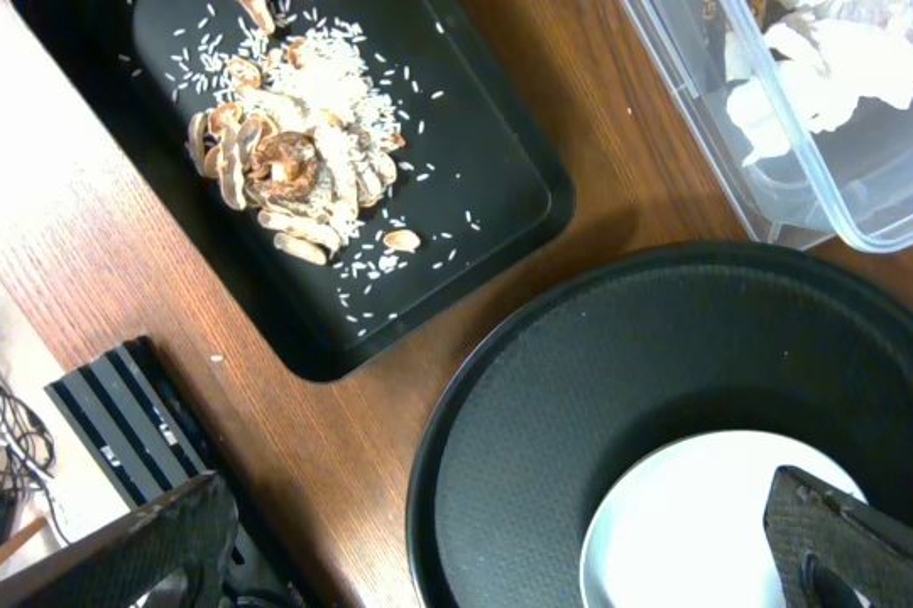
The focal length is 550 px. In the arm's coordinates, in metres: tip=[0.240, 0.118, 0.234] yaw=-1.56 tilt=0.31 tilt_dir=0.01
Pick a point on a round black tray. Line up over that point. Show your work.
Round black tray: pixel (716, 336)
Where the gripper would land: (504, 301)
Offset right in the picture ≈ 0.131 m
Offset up in the picture ≈ -0.020 m
Picture right, in the arm's axes = (cos(yaw), sin(yaw)) = (cos(-1.56), sin(-1.56)) = (0.011, -1.000)
Picture up, in the arm's axes = (-sin(yaw), cos(yaw)) = (1.000, 0.011)
Move = offset right × picture right + offset up × picture up = 0.131 × (0.011, -1.000) + (-0.020) × (1.000, 0.011) = (-0.019, -0.131) m
Target = tip + move = (0.240, 0.118) + (-0.019, -0.131) = (0.221, -0.013) m
Distance to move = √((-0.019)² + (-0.131)²) = 0.132 m
Lined up already (within 0.02 m)? 0.132 ≥ 0.02, so no
